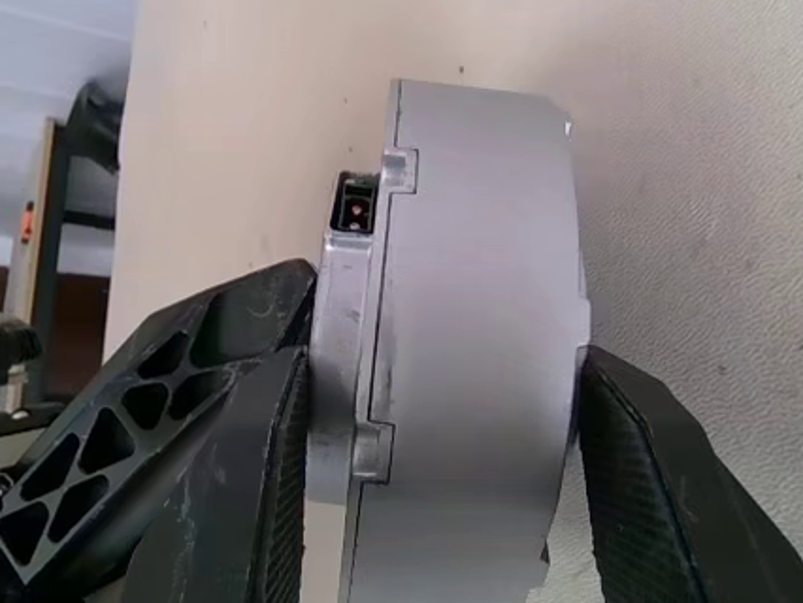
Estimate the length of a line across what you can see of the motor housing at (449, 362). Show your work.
Real size ≈ 3.1 cm
Edges: (311, 347), (577, 376)
Apparent size = √((577 - 311)² + (376 - 347)²) = 268 px
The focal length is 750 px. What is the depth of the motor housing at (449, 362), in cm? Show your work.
Depth = focal length × real size / apparent size = 750 × 3.1 / 268 = 8.7 cm
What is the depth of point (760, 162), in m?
0.118
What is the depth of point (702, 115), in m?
0.128
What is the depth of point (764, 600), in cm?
6.1
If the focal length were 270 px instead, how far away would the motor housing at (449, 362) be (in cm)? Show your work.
Depth = focal length × real size / apparent size = 270 × 3.1 / 268 = 3.1 cm
